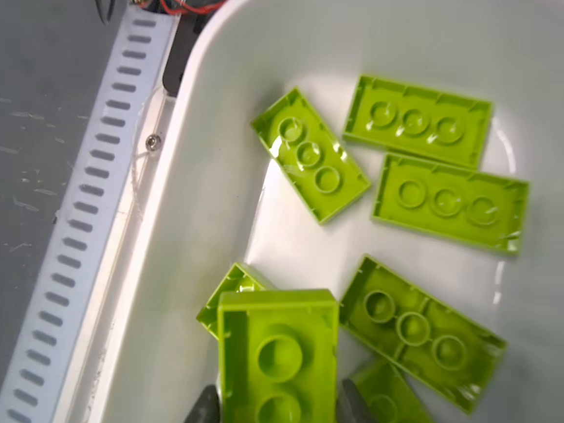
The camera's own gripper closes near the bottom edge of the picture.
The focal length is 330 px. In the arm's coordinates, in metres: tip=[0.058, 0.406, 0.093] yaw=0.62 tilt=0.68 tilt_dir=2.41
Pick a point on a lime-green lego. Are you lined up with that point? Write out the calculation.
Lime-green lego: pixel (326, 177)
Going straight down, the gripper lands at: (268, 405)
Gap right in the image: about 0.019 m
Gap up in the image: about 0.082 m
Image right, in the arm's axes = (cos(yaw), sin(yaw)) = (cos(0.62), sin(0.62)) = (0.814, 0.581)
Image up, in the arm's axes = (-sin(yaw), cos(yaw)) = (-0.581, 0.814)
Move = gap right * image right + gap up * image up = 0.019 * (0.814, 0.581) + 0.082 * (-0.581, 0.814) = (-0.032, 0.078) m
Goal = tip + move = (0.058, 0.406) + (-0.032, 0.078) = (0.026, 0.484) m
Distance to move = sqrt((-0.032)^2 + 0.078^2) = 0.084 m
Lined up (within 0.02 m)? 0.084 >= 0.02, so no
